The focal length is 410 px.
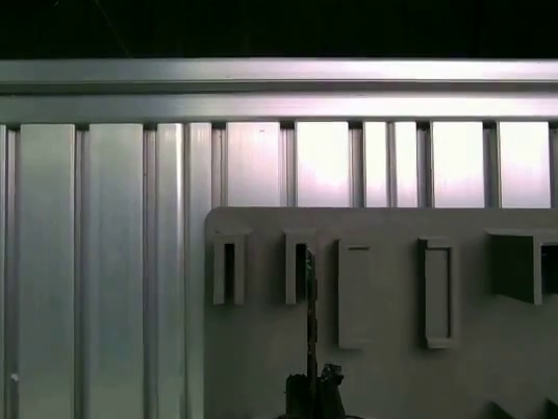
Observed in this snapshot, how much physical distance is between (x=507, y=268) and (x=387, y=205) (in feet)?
0.232

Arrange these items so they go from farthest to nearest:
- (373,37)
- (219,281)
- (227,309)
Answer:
1. (373,37)
2. (227,309)
3. (219,281)

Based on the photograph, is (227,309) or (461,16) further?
(461,16)

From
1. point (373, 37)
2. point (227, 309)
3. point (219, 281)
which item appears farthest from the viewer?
point (373, 37)

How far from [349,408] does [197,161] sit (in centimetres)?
16.3

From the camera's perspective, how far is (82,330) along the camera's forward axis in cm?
23.3

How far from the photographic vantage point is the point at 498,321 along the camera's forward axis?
9.03 inches

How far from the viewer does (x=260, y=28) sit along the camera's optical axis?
101.0cm

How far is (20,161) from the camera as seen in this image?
23.7 cm

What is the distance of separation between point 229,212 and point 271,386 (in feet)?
0.326

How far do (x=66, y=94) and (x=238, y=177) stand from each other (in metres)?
0.112

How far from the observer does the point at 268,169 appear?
0.781ft

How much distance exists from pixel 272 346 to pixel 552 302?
16.2 cm

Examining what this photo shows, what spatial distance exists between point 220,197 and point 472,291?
15.3 centimetres

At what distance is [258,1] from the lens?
1016mm

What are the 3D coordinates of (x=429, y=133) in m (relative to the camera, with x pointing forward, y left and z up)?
(0.242, -0.089, 0.044)

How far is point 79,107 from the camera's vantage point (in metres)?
0.239

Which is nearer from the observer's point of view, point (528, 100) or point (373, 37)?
point (528, 100)

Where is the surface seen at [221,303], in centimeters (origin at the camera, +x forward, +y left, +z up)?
(20.6, 2.9, -4.7)

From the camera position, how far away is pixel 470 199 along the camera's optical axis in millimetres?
238

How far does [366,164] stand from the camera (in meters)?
0.239

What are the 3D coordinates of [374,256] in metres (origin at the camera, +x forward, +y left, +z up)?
(0.230, -0.053, -0.027)
